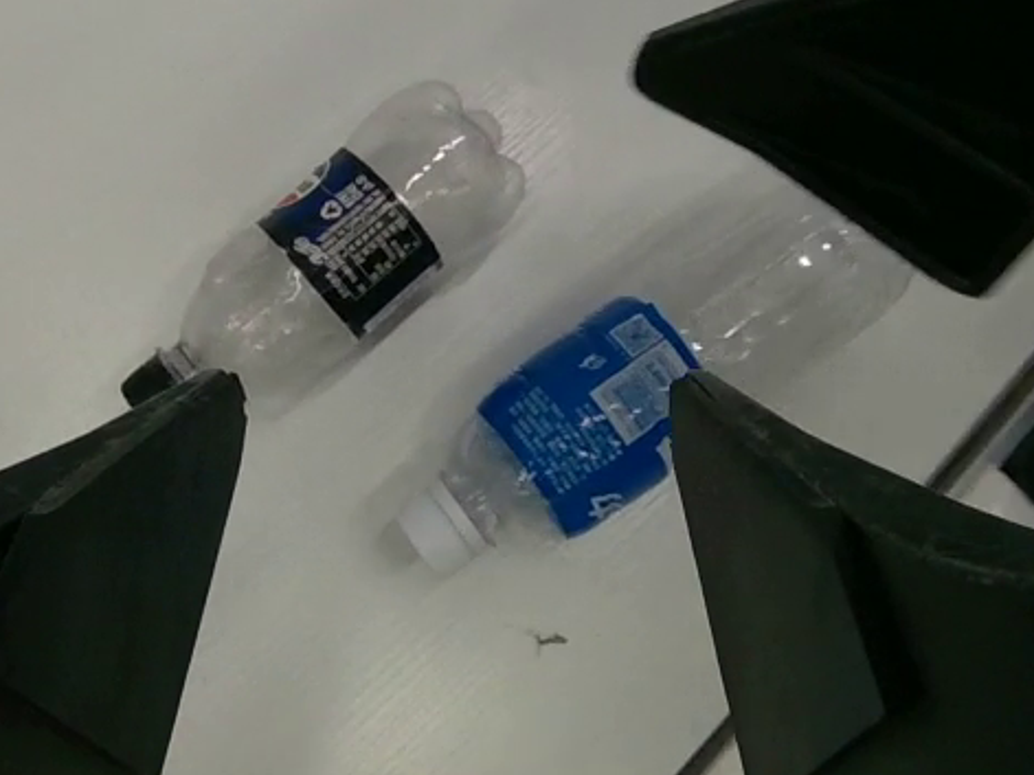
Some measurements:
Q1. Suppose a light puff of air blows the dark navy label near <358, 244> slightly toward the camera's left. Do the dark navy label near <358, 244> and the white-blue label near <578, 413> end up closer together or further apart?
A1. further apart

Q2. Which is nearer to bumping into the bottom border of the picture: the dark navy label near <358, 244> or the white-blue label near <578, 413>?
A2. the white-blue label

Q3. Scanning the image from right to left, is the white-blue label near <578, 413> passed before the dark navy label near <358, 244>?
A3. yes

